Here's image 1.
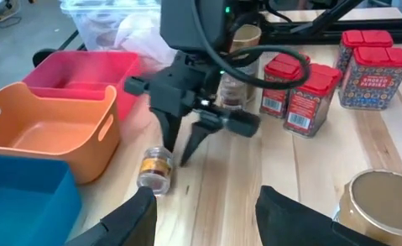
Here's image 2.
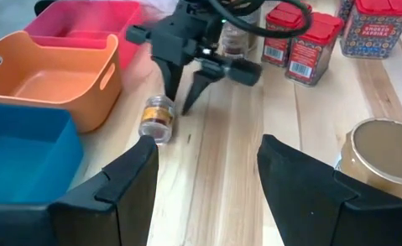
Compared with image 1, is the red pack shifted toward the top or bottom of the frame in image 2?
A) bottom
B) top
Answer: B
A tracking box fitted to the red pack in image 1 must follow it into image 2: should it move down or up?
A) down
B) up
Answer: B
